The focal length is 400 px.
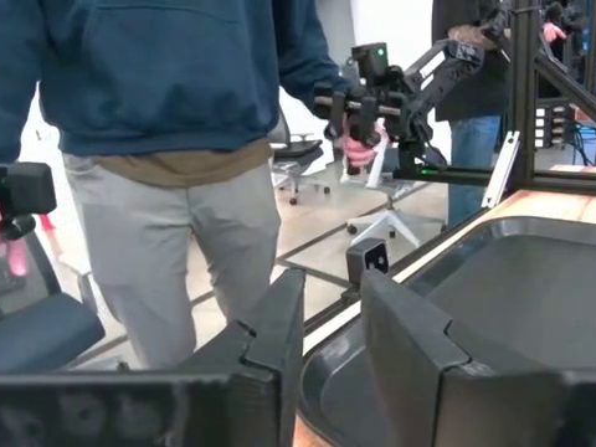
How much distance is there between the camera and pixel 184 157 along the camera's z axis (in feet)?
2.061

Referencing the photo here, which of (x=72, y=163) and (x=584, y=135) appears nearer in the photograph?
(x=72, y=163)

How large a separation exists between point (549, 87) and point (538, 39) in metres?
0.207

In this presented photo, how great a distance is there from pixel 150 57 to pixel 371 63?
42.0 cm

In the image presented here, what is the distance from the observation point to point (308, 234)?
9.150ft

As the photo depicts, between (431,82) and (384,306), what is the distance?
0.855 m

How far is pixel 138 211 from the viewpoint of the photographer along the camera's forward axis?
0.630m

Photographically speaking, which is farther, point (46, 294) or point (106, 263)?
point (46, 294)

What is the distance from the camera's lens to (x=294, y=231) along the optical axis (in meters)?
2.884

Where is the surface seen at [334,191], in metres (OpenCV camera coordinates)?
(0.321, -0.279, 3.564)

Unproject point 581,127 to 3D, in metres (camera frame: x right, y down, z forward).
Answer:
(1.163, -0.395, 1.630)

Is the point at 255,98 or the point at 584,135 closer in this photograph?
the point at 255,98

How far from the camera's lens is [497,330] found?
0.370 m

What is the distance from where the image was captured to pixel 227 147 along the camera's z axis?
0.648 metres

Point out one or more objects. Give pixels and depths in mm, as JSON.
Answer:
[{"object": "tray", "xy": [554, 292], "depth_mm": 410}]

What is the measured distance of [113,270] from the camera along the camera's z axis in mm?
652

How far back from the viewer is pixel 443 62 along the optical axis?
2.723 ft

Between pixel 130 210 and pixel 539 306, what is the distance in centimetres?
55.7
